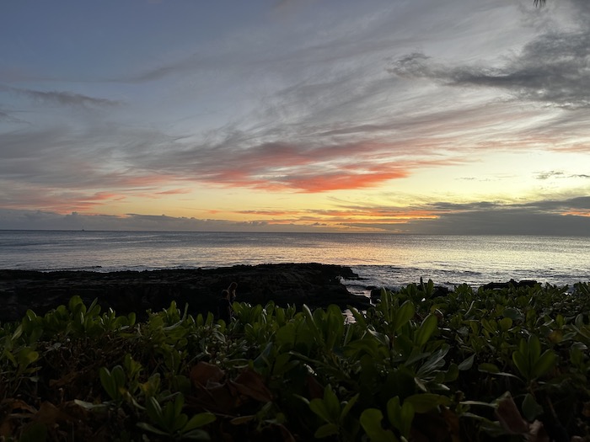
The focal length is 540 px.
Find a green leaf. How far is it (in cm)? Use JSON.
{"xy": [426, 402], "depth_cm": 90.5}
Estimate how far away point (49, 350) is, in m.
1.385
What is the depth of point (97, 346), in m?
1.429
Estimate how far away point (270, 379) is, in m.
1.054
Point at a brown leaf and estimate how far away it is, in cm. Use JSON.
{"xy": [252, 386], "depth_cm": 99.8}
